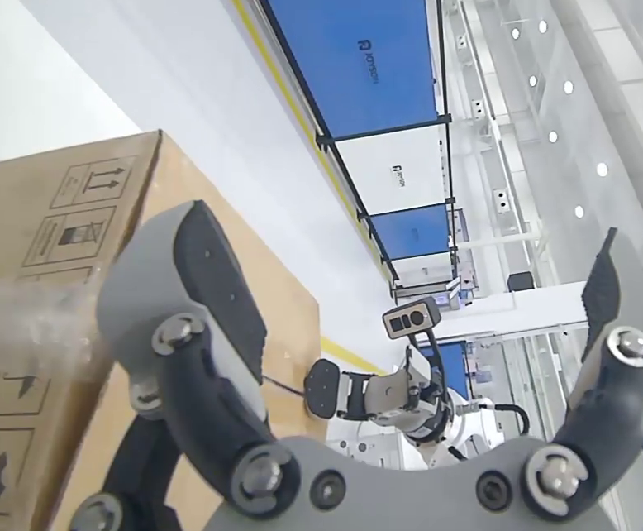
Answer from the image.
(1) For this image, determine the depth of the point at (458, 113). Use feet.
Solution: Roughly 21.6 feet
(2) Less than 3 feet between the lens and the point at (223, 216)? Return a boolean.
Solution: True
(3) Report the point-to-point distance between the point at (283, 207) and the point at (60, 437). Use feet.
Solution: Roughly 8.1 feet
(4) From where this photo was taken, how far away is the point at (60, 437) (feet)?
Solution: Roughly 0.6 feet
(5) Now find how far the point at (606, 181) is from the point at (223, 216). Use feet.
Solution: Roughly 23.6 feet
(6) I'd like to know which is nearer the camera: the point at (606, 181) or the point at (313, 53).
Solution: The point at (313, 53)
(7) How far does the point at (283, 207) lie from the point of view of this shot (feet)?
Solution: Roughly 8.6 feet
